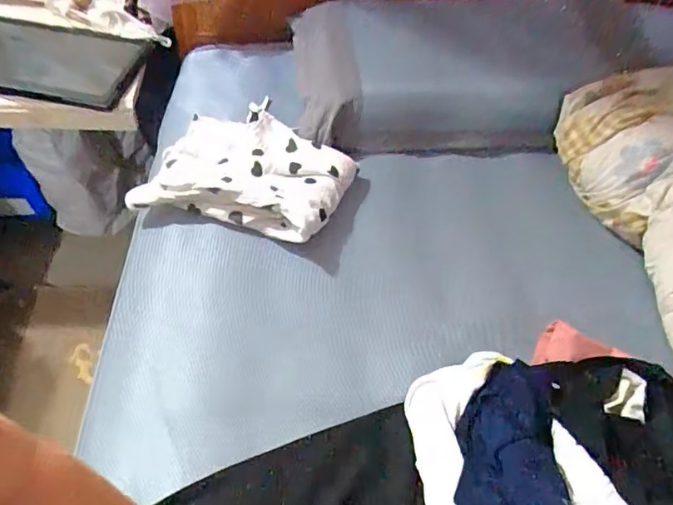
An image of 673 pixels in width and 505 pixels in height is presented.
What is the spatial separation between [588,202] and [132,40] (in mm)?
939

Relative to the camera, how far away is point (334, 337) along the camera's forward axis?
2.645 feet

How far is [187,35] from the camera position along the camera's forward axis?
1.14 metres

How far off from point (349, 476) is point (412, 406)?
10.6cm

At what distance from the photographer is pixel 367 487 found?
576mm

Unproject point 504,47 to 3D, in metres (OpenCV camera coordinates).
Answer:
(0.313, -0.383, 0.994)

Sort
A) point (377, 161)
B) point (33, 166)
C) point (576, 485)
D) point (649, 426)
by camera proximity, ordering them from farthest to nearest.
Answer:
point (33, 166), point (377, 161), point (649, 426), point (576, 485)

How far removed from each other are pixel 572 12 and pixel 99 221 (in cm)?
108.1

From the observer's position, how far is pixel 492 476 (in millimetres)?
534

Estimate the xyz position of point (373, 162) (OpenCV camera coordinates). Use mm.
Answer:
(60, -148, 879)

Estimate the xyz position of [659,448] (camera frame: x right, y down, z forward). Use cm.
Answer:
(35.0, 21.2, 58.2)

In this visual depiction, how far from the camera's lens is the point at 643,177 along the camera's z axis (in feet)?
2.57

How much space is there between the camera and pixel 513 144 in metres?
0.96

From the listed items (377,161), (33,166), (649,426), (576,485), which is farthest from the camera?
(33,166)

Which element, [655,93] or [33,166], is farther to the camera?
[33,166]

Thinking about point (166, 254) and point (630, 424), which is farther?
point (166, 254)

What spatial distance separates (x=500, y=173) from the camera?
0.90m

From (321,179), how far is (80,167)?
60.8 centimetres

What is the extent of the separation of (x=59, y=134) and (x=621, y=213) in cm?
102.4

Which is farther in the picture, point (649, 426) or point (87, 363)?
point (87, 363)

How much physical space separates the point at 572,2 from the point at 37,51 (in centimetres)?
119.4

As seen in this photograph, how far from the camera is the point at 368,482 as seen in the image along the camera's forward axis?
0.58 meters

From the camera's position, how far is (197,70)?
1119mm
